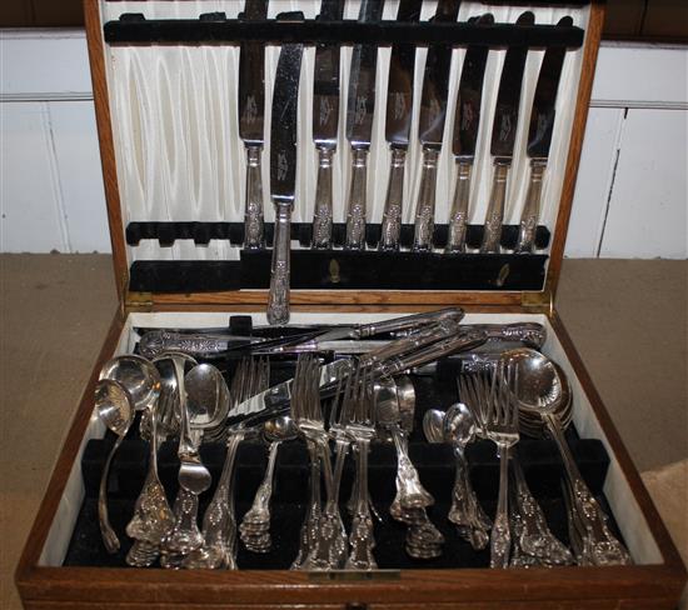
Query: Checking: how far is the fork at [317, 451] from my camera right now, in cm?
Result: 90.3cm.
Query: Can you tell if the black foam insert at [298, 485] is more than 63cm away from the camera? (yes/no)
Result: Yes.
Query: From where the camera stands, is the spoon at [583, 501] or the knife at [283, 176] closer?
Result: The spoon.
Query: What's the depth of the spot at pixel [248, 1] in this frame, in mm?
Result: 983mm.
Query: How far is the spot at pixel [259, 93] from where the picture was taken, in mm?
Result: 997mm.
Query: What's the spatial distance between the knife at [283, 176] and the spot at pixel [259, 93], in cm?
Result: 7.1cm.
